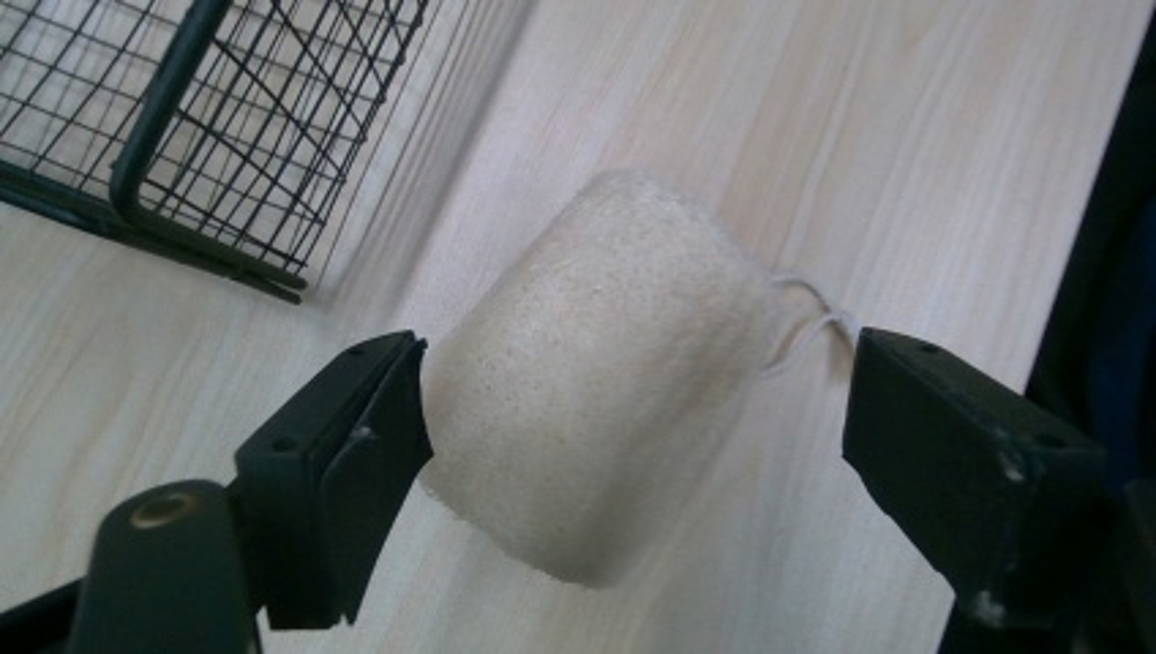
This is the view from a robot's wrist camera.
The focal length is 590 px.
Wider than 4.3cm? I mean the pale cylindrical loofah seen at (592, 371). Yes
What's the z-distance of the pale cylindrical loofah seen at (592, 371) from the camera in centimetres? Roughly 11.2cm
